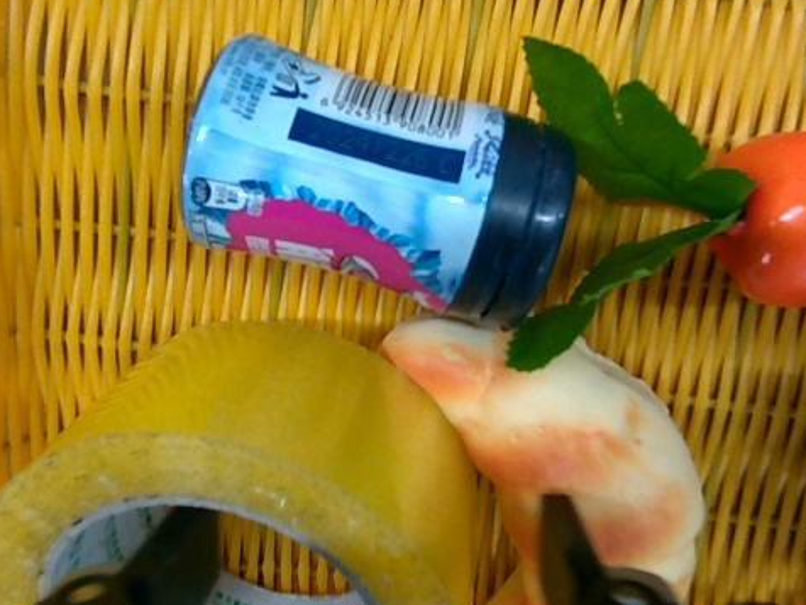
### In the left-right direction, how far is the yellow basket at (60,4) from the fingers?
84 mm left.

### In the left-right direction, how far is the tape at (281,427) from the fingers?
19 mm left.

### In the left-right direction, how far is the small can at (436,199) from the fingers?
12 mm right.

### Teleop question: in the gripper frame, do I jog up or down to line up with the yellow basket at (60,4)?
Up.

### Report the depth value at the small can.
About 132 mm.

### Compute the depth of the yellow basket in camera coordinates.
About 169 mm.

